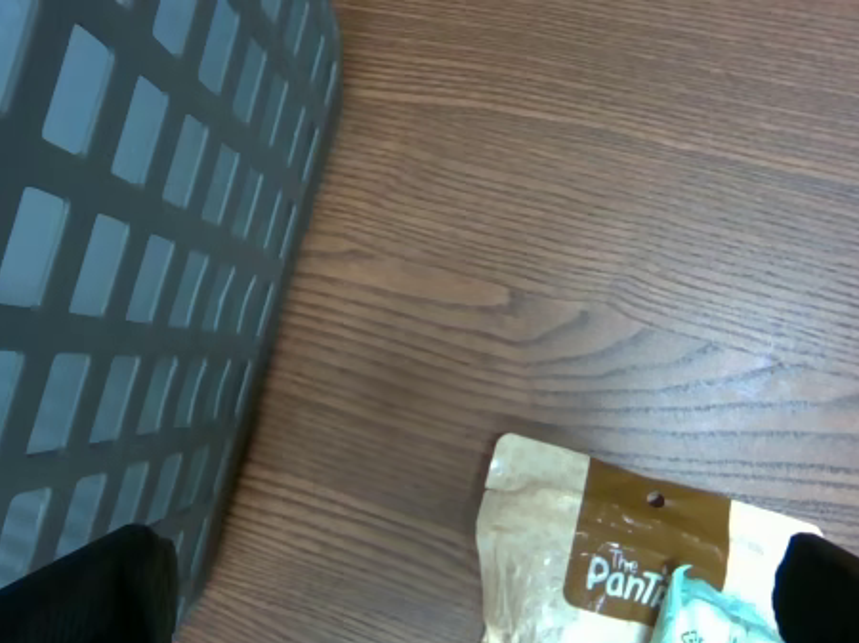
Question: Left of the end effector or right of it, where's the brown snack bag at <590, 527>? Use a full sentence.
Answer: The lateral correction needed for the brown snack bag at <590, 527> is to the right.

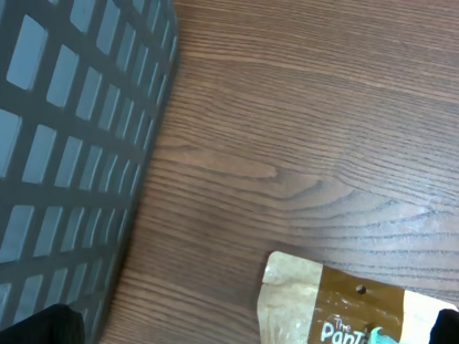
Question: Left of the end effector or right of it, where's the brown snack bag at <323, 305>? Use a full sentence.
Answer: The lateral correction needed for the brown snack bag at <323, 305> is to the right.

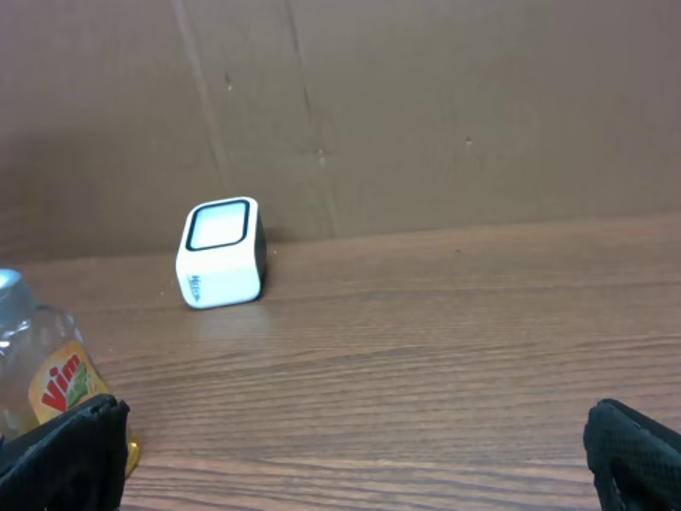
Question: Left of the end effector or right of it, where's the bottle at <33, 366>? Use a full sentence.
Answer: The lateral correction needed for the bottle at <33, 366> is to the left.

